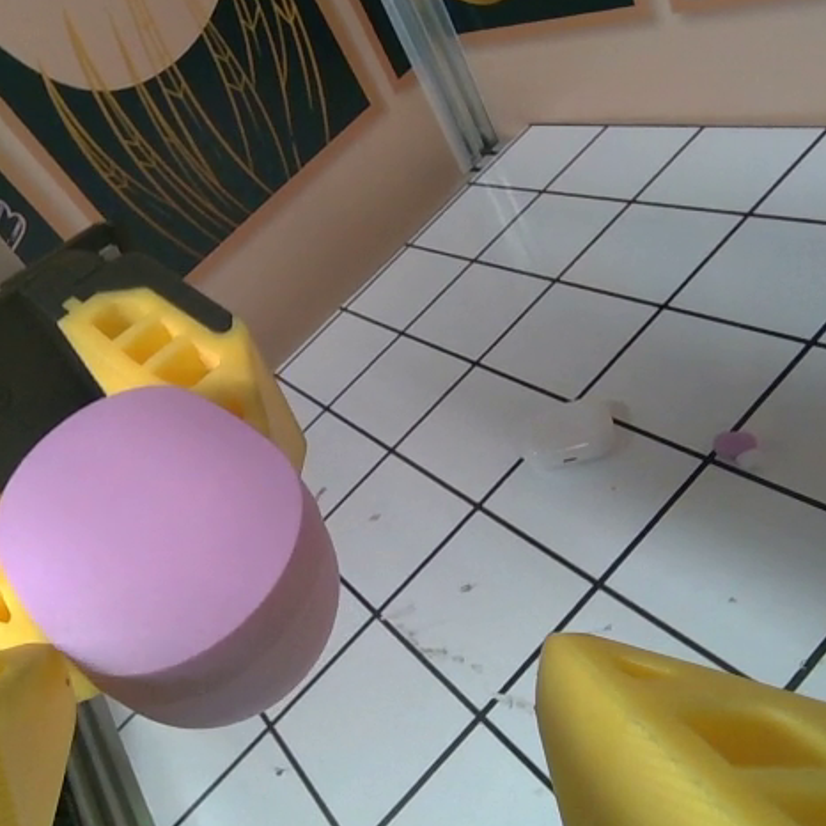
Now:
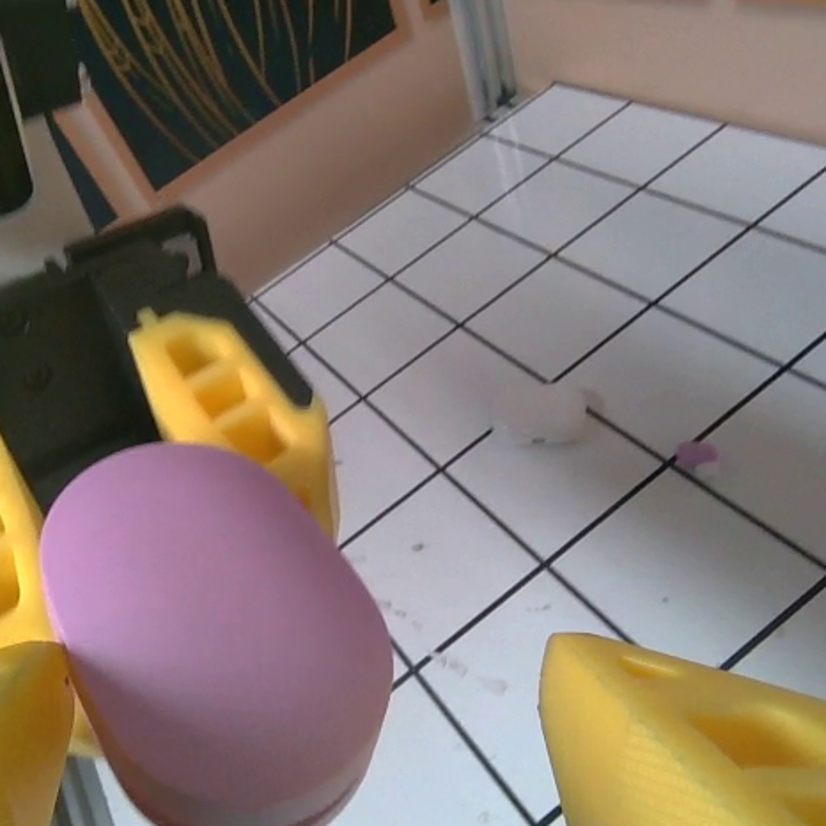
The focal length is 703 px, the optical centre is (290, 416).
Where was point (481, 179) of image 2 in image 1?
[474, 225]
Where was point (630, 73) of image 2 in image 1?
[599, 100]
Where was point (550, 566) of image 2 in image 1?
[604, 585]
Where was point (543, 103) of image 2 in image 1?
[523, 144]
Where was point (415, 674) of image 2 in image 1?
[483, 720]
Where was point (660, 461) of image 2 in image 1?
[699, 459]
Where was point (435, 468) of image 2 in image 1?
[472, 506]
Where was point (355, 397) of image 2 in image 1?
[383, 451]
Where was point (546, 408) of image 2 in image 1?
[573, 426]
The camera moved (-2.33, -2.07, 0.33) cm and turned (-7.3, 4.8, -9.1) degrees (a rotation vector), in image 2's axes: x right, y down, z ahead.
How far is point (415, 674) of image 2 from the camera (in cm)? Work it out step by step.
In image 1: (483, 720)
Lens distortion: small
Without the rotation = (483, 720) rotated by (7.3, -4.8, 9.1) degrees = (374, 635)
Shift in x = 374 - 415 = -41 px
Pixels from centre = 374 - 290 = 84 px
Depth = (focal length * move right - pixels from centre * move ahead) / shift = (703 * (-2.33) - 84 * 0.33) / (-41) = (-1637.99 - 27.72) / (-41) = -1665.71 / (-41) = 40.6 cm
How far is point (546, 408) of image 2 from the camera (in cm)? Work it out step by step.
In image 1: (573, 426)
Lens distortion: small
Without the rotation = (573, 426) rotated by (7.3, -4.8, 9.1) degrees = (509, 376)
Shift in x = 509 - 546 = -37 px
Pixels from centre = 509 - 290 = 219 px
Depth = (focal length * move right - pixels from centre * move ahead) / shift = (703 * (-2.33) - 219 * 0.33) / (-37) = (-1637.99 - 72.27) / (-37) = -1710.26 / (-37) = 46.2 cm
